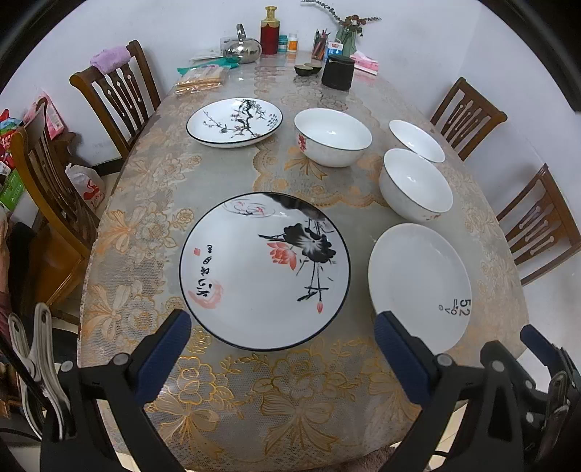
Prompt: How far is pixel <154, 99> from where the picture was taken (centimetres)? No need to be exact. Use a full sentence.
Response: The range from the camera to pixel <154, 99> is 79 cm.

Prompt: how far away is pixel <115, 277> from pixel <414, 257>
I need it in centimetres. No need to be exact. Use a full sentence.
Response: The Euclidean distance from pixel <414, 257> to pixel <115, 277> measures 40 cm.

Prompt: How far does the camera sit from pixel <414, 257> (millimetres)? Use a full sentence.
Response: The distance between the lens and pixel <414, 257> is 265 mm.

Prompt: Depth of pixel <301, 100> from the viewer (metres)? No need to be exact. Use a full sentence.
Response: Pixel <301, 100> has a depth from the camera of 0.46 m.

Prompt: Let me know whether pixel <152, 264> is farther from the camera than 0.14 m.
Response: Yes

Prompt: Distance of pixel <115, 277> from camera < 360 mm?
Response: Yes

